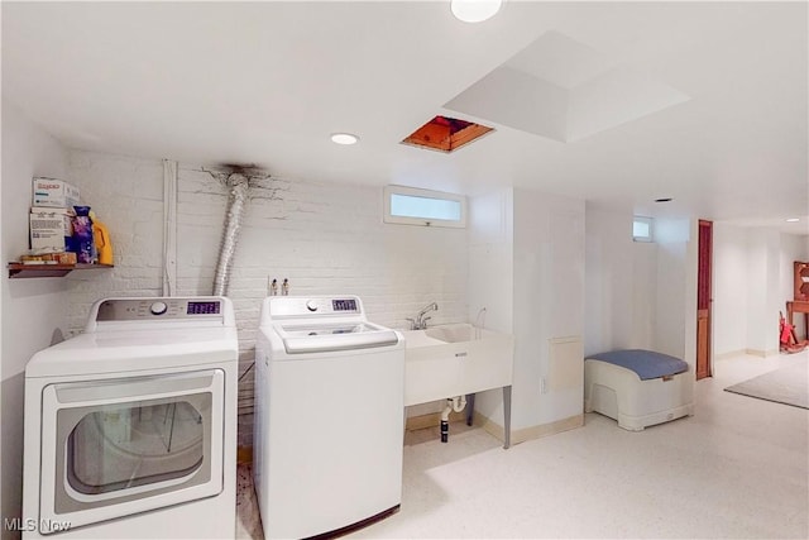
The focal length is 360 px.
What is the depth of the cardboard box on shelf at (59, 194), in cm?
170.2
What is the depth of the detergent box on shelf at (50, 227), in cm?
165.1
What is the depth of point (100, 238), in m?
1.952
